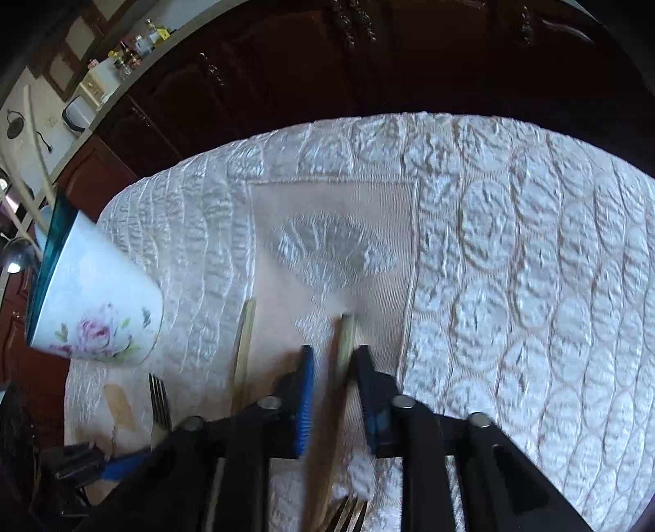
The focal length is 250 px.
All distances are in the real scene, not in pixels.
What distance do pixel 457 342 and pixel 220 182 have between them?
17.3 cm

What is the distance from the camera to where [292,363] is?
12.8cm

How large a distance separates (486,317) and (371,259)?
0.209 ft

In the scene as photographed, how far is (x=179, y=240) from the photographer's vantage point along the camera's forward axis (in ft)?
0.59

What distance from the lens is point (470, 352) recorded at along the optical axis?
10.0 cm

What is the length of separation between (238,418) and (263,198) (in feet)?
0.40

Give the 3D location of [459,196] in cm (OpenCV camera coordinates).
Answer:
(6.0, -4.4, 10.1)

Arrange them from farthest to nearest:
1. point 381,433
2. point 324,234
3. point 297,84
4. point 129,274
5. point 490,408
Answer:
point 297,84, point 129,274, point 324,234, point 490,408, point 381,433

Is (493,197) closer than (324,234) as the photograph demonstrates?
Yes

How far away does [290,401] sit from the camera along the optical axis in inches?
3.21

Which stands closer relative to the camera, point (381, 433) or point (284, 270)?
point (381, 433)

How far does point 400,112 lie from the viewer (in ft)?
1.81

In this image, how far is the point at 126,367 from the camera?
17.0cm

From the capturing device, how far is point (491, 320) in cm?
9.9

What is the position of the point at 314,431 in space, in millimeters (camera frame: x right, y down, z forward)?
(-8, 69, 112)

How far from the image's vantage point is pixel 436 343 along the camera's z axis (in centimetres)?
10.7

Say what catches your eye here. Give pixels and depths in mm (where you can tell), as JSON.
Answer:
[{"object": "chopstick", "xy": [346, 339], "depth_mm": 122}, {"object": "metal spoon", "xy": [16, 254]}]

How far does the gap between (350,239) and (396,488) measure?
12.7cm
